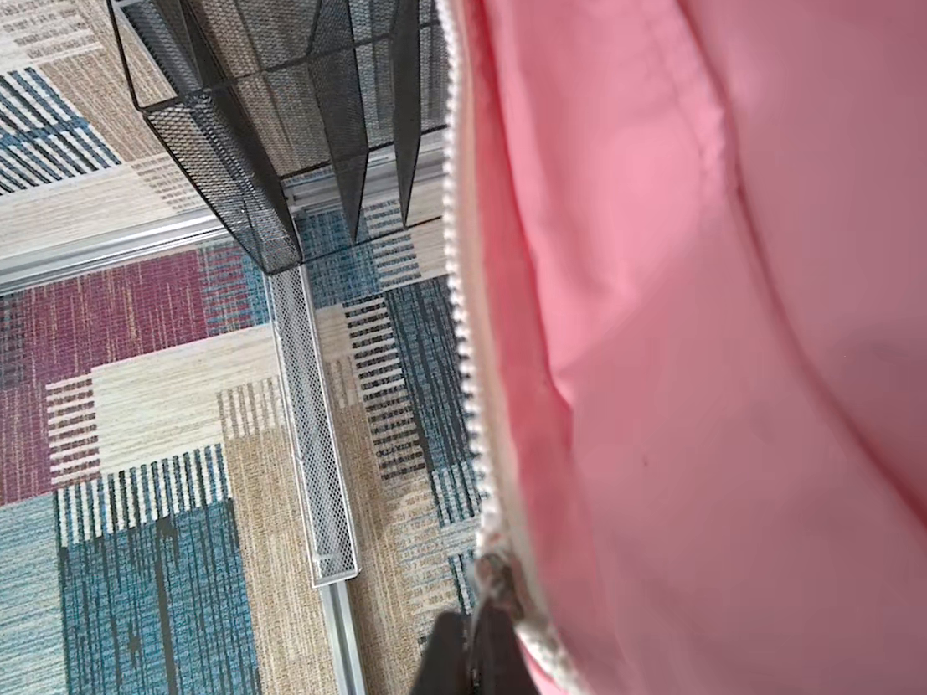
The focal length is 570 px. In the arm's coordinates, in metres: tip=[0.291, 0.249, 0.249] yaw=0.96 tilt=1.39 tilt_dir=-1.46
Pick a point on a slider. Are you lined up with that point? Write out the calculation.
Slider: at (494, 573)
Where the gripper would land if lowered straight down: (543, 625)
Offset right in the image ≈ -0.010 m
Offset up in the image ≈ 0.002 m
Image right, in the arm's axes = (cos(yaw), sin(yaw)) = (cos(0.96), sin(0.96)) = (0.574, 0.819)
Image up, in the arm's axes = (-sin(yaw), cos(yaw)) = (-0.819, 0.574)
Move = offset right * image right + offset up * image up = -0.010 * (0.574, 0.819) + 0.002 * (-0.819, 0.574) = (-0.007, -0.007) m
Target = tip + move = (0.291, 0.249) + (-0.007, -0.007) = (0.284, 0.242) m
Length of the move = sqrt((-0.007)^2 + (-0.007)^2) = 0.010 m
Lined up (within 0.02 m)? 0.010 < 0.02, so yes
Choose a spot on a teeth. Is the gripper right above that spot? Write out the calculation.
Teeth: at (460, 265)
Where the gripper would land if lowered straight down: (543, 625)
Offset right in the image ≈ -0.062 m
Offset up in the image ≈ 0.008 m
Image right, in the arm's axes = (cos(yaw), sin(yaw)) = (cos(0.96), sin(0.96)) = (0.574, 0.819)
Image up, in the arm's axes = (-sin(yaw), cos(yaw)) = (-0.819, 0.574)
Move = offset right * image right + offset up * image up = -0.062 * (0.574, 0.819) + 0.008 * (-0.819, 0.574) = (-0.042, -0.046) m
Target = tip + move = (0.291, 0.249) + (-0.042, -0.046) = (0.249, 0.203) m
Length of the move = sqrt((-0.042)^2 + (-0.046)^2) = 0.062 m
Lined up (within 0.02 m)? 0.062 >= 0.02, so no
